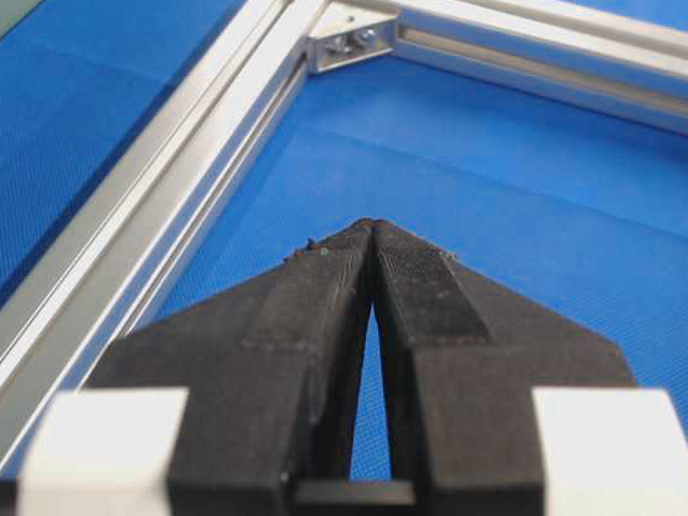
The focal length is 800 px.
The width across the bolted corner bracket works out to 0.025 m.
